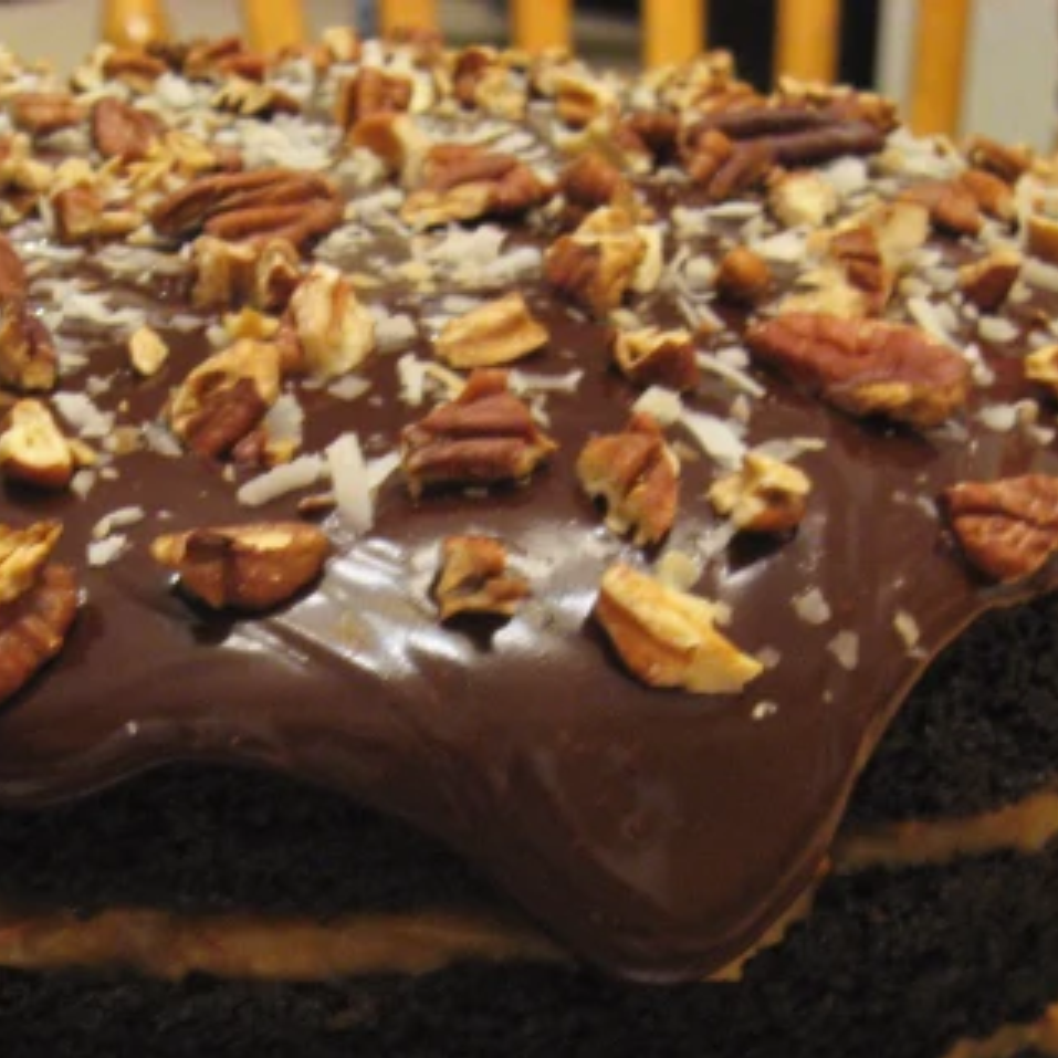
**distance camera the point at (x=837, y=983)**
37 centimetres

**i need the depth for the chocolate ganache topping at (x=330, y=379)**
37 centimetres

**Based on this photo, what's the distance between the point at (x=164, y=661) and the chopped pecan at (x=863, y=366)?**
10 centimetres

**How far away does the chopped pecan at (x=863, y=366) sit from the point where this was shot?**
38 centimetres

